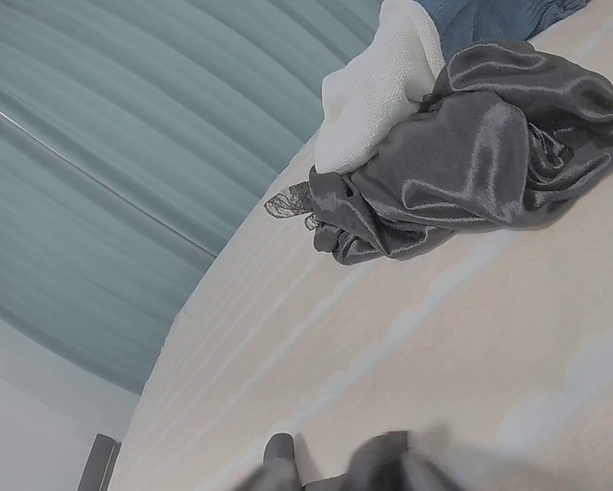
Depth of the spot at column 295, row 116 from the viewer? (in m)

1.413 metres

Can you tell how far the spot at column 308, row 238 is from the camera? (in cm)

36.0 centimetres

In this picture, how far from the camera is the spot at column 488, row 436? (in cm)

7.3 centimetres

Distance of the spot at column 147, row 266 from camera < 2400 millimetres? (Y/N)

Y

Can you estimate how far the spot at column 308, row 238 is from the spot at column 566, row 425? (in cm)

31.9 centimetres

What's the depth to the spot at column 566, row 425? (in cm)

5.6 centimetres

